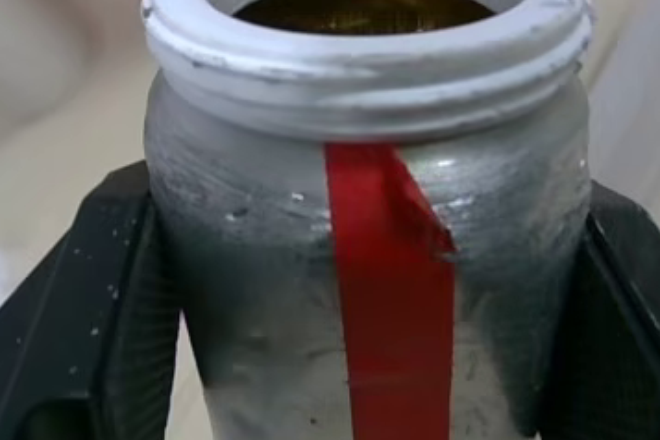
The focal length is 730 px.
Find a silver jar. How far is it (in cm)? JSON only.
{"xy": [479, 102], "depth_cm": 5.9}
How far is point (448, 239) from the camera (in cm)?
6.1
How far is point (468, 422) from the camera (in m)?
0.073
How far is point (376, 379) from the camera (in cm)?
6.8
